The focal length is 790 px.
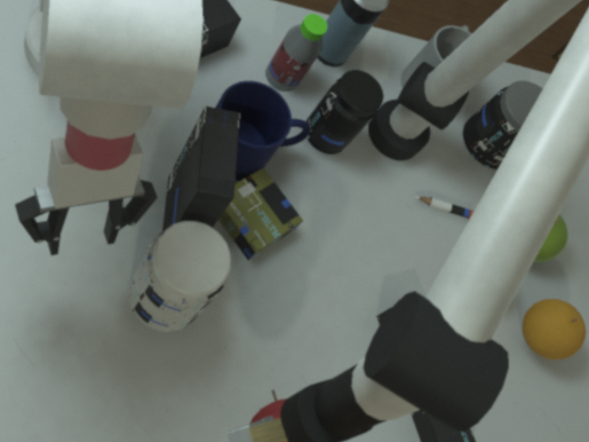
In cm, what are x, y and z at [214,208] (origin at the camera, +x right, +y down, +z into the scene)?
(-7.8, -1.2, 76.7)

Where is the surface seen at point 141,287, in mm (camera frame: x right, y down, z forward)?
(-153, 67, 783)

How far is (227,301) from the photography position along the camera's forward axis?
88.2 cm

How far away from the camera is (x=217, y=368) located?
2.787 ft

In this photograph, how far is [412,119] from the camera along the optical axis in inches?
38.72

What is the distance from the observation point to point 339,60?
41.22 inches

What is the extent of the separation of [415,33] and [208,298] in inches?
73.61

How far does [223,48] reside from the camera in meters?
1.014

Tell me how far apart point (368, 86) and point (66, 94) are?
477mm

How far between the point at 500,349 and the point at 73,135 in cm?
34.5

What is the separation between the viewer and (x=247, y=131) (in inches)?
38.32

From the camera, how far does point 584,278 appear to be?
42.56 inches

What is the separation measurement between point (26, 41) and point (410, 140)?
1.596 feet

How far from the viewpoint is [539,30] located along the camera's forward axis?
0.756 m

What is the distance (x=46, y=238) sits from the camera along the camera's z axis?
705 mm

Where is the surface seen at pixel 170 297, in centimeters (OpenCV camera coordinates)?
(-11.7, 7.2, 74.6)
